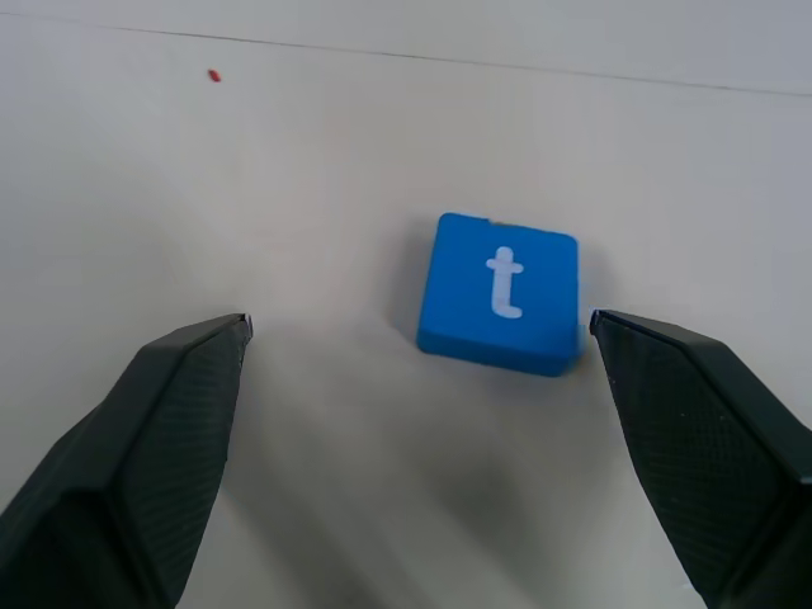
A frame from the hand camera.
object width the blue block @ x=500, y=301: 3.1 centimeters
